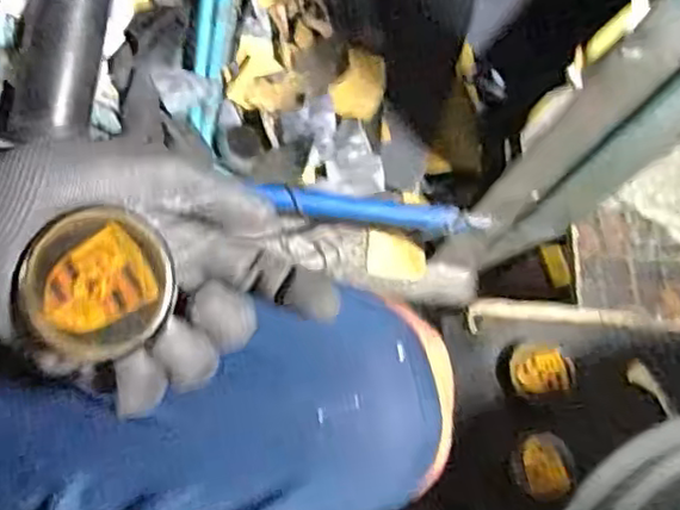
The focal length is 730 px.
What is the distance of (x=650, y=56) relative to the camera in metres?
0.51

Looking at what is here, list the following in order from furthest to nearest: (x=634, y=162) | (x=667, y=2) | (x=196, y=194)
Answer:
(x=634, y=162) → (x=667, y=2) → (x=196, y=194)

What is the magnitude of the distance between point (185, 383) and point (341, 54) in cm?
55.4

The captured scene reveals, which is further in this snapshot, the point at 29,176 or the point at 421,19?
the point at 421,19

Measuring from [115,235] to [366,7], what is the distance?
582 millimetres

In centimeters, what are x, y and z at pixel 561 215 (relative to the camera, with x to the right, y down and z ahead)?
(21.7, -4.2, 77.3)

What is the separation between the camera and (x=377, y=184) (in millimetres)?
781

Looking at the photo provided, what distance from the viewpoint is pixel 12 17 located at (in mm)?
710

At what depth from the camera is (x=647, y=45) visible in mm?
504

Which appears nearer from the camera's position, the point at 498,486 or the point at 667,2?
the point at 667,2

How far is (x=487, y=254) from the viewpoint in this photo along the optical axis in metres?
0.90

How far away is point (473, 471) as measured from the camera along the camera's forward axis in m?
0.79

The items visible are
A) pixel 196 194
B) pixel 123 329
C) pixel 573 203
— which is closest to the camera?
pixel 123 329

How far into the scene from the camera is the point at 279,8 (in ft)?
2.57

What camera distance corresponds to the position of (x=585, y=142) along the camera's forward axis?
0.62 m

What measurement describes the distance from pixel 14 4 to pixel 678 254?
72.5 cm

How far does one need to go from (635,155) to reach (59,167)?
517 mm

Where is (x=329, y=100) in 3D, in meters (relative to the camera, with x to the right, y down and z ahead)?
(-0.013, -0.160, 0.754)

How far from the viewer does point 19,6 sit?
2.322ft

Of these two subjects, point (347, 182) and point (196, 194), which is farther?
point (347, 182)

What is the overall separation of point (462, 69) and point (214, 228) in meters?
0.51

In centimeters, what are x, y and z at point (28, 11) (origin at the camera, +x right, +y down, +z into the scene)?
(-32.0, -25.1, 70.2)

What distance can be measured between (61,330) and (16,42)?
576 mm
